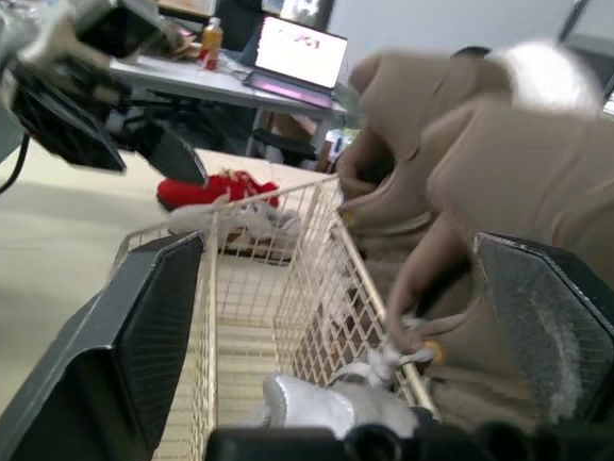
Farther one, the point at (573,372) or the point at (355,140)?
The point at (355,140)
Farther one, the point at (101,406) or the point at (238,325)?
The point at (238,325)
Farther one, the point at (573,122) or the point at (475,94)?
The point at (475,94)
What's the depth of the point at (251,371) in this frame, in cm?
36cm
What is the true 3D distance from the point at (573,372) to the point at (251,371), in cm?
32cm
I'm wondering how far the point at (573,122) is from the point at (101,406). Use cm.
14cm
